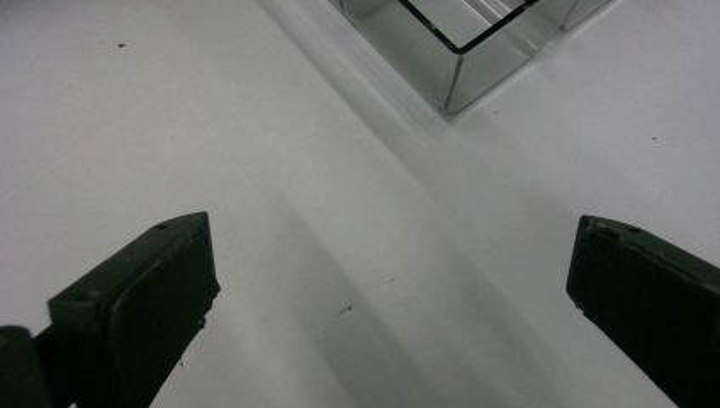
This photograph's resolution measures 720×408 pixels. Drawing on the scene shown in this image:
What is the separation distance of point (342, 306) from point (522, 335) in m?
0.061

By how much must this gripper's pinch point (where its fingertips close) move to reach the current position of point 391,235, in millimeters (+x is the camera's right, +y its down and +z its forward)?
(3, 5, 22)

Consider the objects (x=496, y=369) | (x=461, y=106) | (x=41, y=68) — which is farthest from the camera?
(x=41, y=68)

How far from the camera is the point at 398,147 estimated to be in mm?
143

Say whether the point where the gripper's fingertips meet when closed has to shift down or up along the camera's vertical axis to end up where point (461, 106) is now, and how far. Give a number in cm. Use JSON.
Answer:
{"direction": "up", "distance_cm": 4.3}

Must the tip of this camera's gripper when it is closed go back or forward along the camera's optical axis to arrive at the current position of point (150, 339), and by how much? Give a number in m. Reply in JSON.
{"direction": "back", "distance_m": 0.052}

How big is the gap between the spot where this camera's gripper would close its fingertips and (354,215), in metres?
0.027

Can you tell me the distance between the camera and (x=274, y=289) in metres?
0.131

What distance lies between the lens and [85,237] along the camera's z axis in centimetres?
14.2

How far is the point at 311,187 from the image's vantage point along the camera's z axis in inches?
5.55

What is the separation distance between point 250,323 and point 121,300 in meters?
0.080

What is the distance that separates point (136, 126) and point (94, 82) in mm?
33

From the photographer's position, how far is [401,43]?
0.431 feet

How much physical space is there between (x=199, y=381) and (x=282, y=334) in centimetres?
3.2

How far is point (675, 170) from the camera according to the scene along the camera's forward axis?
134mm

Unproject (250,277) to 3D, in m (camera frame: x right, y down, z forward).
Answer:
(-0.039, 0.027, 0.133)

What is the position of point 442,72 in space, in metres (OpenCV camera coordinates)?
(0.026, -0.041, 0.116)

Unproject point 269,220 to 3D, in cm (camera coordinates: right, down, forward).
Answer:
(-3.4, 0.6, 13.9)

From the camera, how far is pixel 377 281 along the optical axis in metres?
0.130

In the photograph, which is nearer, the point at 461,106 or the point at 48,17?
the point at 461,106

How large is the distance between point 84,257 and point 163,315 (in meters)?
0.103

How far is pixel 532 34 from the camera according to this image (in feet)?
0.417

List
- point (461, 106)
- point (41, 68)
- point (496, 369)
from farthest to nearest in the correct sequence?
point (41, 68), point (461, 106), point (496, 369)

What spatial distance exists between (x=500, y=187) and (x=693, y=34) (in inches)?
4.13

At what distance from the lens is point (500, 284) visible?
0.127 meters

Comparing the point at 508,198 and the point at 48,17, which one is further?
the point at 48,17

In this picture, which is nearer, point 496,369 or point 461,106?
point 496,369
